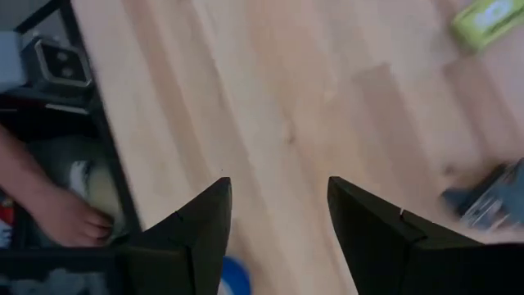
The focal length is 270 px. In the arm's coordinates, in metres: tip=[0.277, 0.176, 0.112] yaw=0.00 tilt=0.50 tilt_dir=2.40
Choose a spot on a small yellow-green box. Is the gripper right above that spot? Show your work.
Small yellow-green box: pixel (488, 19)
Going straight down, the gripper lands at: (326, 163)
Gap right in the picture ~ 0.103 m
Gap up in the picture ~ 0.099 m
Picture right, in the arm's axes = (cos(yaw), sin(yaw)) = (cos(0.00), sin(0.00)) = (1.000, 0.000)
Picture up, in the arm's axes = (-sin(yaw), cos(yaw)) = (0.000, 1.000)
Move = gap right * picture right + gap up * picture up = 0.103 * (1.000, 0.000) + 0.099 * (0.000, 1.000) = (0.103, 0.099) m
New position = tip + move = (0.277, 0.176) + (0.103, 0.099) = (0.380, 0.275) m
Distance to move = sqrt(0.103**2 + 0.099**2) = 0.143 m
Lined up (within 0.02 m)? 0.143 >= 0.02, so no
